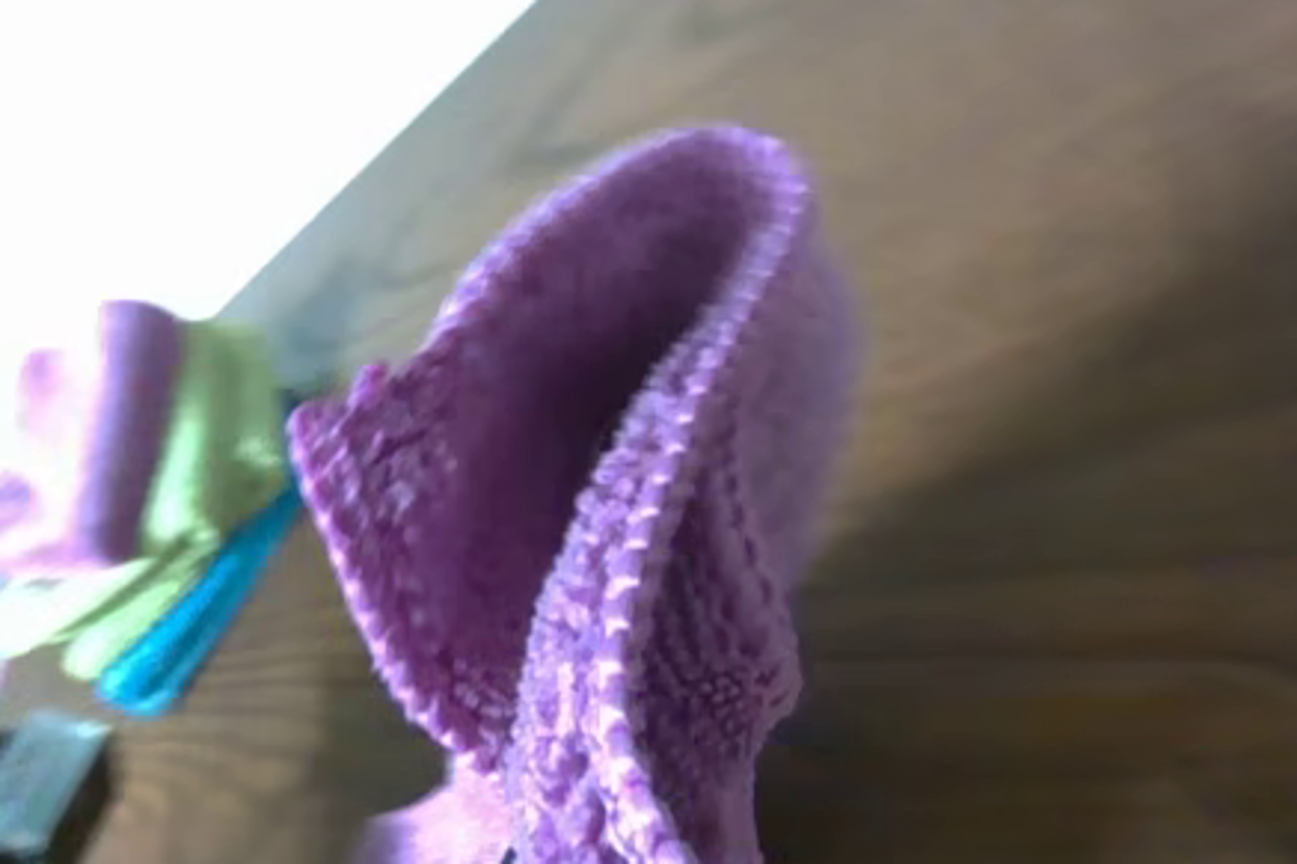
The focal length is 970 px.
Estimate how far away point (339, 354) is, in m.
0.45
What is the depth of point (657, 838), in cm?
7.0
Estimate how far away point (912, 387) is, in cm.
19.4
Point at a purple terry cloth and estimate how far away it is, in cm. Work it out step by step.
Location: (48, 521)
Edge pixels: (28, 573), (82, 342)
Size in pixels = √((82 − 28)² + (573 − 342)²) = 237 px
Actual size ≈ 10.2 cm
Depth = focal length × actual size / size in pixels = 970 × 10.2 / 237 = 41.7 cm
